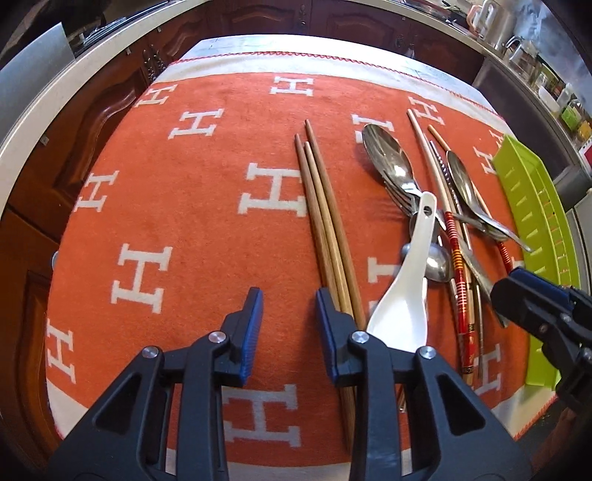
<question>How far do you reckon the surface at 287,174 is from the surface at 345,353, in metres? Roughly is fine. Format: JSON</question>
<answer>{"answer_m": 0.13}</answer>
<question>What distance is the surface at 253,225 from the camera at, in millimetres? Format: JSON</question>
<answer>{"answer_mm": 147}</answer>
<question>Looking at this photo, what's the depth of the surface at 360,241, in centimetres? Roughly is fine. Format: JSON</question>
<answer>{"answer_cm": 15}</answer>
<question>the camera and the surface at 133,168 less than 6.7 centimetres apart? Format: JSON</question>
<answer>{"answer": false}</answer>
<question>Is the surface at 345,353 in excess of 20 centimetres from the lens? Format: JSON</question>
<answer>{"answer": false}</answer>
